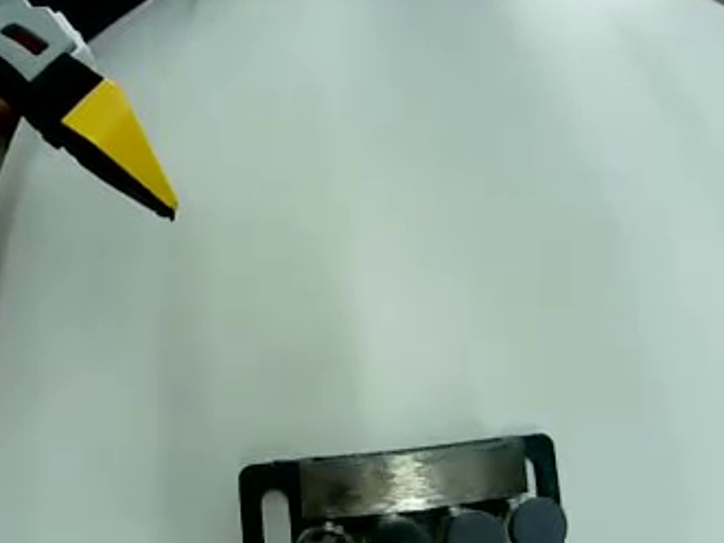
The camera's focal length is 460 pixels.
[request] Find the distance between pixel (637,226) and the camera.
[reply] roughly 25.2 cm
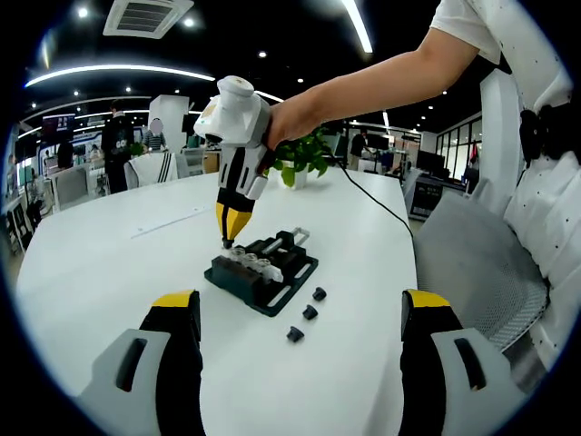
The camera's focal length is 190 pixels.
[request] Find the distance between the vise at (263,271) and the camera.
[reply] roughly 24.1 cm
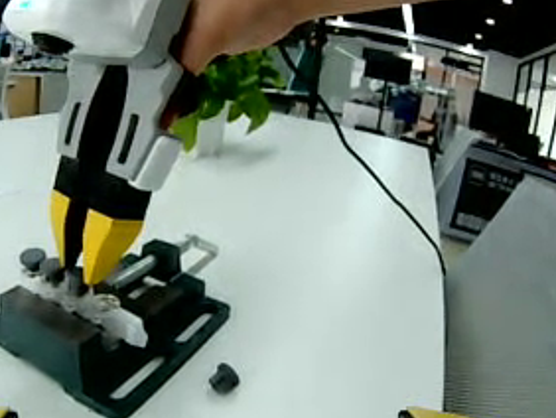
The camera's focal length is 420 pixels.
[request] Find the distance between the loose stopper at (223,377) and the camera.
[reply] roughly 25.3 cm
